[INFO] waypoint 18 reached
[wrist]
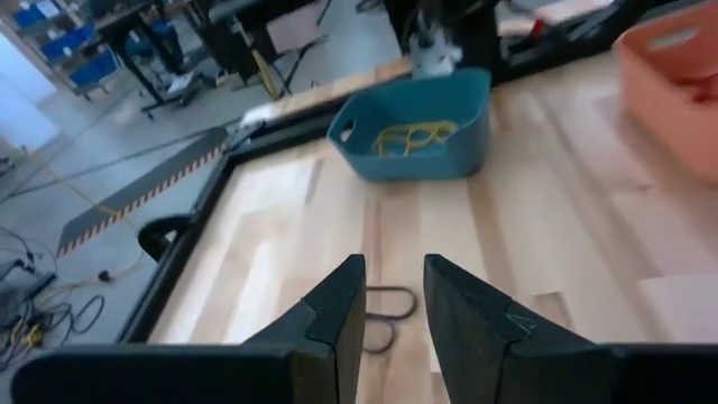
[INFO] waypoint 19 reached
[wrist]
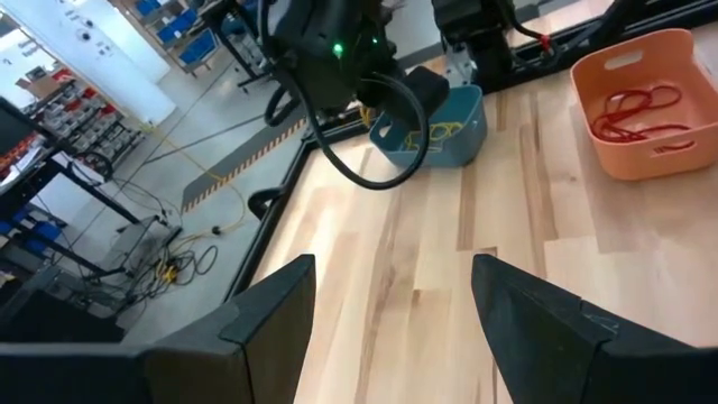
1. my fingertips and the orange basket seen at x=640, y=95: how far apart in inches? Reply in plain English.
Distance from the fingertips to the orange basket seen at x=640, y=95: 17.1 inches.
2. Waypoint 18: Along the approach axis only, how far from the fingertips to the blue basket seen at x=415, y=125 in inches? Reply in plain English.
The approach-axis offset between the TCP and the blue basket seen at x=415, y=125 is 13.1 inches.
